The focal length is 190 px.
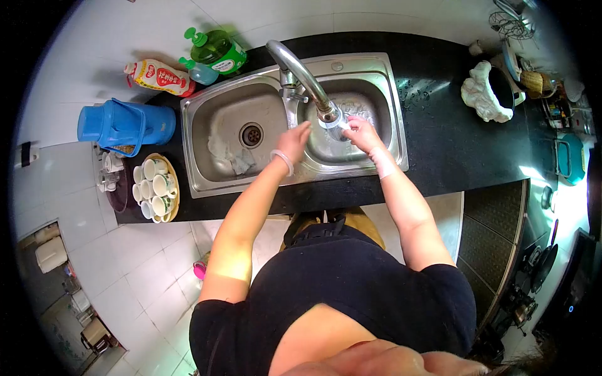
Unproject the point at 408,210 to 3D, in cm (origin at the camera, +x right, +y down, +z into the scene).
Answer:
(20.0, 3.8, 34.5)

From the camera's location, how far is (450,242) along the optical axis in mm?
1297

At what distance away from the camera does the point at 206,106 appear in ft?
2.110

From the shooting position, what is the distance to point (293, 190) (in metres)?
0.575

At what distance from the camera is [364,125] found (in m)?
0.412

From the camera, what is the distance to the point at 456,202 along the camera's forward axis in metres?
1.189

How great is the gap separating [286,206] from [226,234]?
28.2 cm

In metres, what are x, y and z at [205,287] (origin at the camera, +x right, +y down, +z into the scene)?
(-0.154, 0.145, 0.233)

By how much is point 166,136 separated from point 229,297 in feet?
2.192

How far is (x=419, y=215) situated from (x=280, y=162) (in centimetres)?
31.1

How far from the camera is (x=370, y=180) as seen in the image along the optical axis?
55.4cm

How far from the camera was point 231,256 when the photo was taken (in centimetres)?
29.4

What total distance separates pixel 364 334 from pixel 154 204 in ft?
2.658

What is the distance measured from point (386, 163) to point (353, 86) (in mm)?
377

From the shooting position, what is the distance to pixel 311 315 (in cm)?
18.5

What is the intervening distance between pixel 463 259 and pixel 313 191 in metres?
1.559

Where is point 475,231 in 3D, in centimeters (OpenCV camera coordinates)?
(129.1, 31.0, 103.4)

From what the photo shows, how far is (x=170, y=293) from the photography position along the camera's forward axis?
109.9 cm
